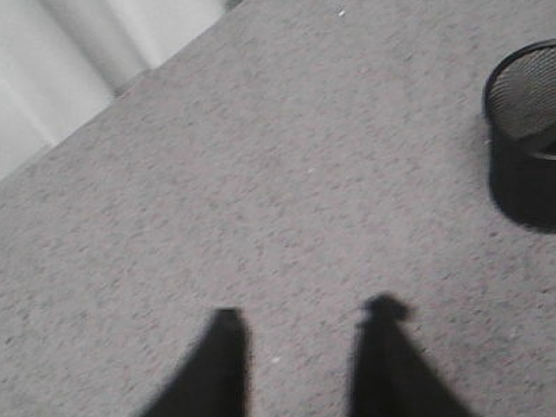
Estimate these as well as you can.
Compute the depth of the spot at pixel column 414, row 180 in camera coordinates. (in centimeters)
50.5 centimeters, roughly.
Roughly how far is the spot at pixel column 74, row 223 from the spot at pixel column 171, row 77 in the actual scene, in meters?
I'd say 0.158 meters.
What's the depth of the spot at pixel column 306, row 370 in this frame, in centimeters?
The camera is 45.5 centimeters from the spot at pixel column 306, row 370.
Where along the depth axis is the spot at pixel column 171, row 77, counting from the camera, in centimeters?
62.1 centimeters.
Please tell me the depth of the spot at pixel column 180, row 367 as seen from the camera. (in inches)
3.6 inches or so.
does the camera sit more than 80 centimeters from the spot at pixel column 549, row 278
No
